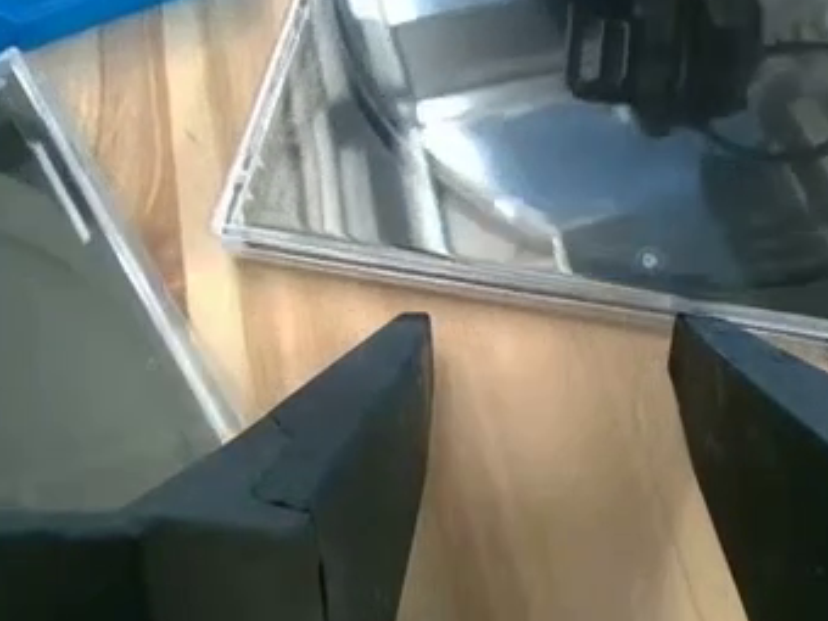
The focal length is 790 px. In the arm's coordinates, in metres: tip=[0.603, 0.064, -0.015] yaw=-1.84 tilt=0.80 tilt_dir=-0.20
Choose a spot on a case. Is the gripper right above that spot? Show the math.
Case: at (687, 71)
Where the gripper would land: (563, 367)
Offset right in the image: about 0.025 m
Offset up in the image: about 0.053 m
Image right, in the arm's axes = (cos(yaw), sin(yaw)) = (cos(-1.84), sin(-1.84)) = (-0.266, -0.964)
Image up, in the arm's axes = (-sin(yaw), cos(yaw)) = (0.964, -0.266)
Move = offset right * image right + offset up * image up = 0.025 * (-0.266, -0.964) + 0.053 * (0.964, -0.266) = (0.044, -0.038) m
New position = tip + move = (0.603, 0.064) + (0.044, -0.038) = (0.647, 0.026) m
Length of the move = sqrt(0.044^2 + (-0.038)^2) = 0.058 m
Lined up (within 0.02 m)? 0.058 >= 0.02, so no
